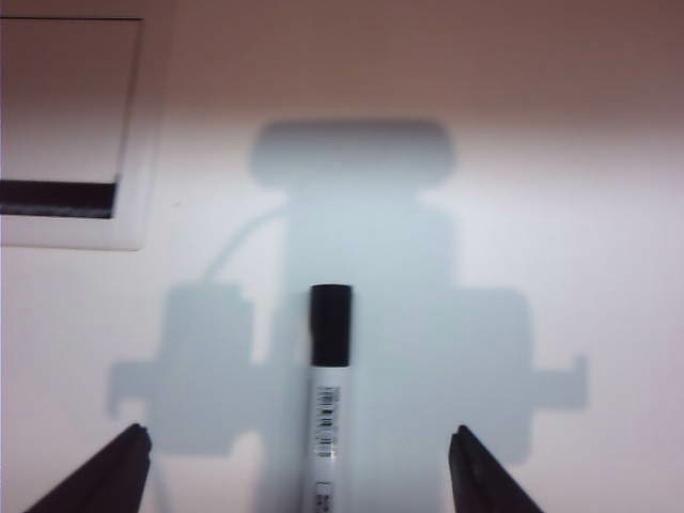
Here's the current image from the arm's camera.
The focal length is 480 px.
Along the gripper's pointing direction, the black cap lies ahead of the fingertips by 9 cm.
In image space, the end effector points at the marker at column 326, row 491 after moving down.
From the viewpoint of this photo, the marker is 18 cm away.
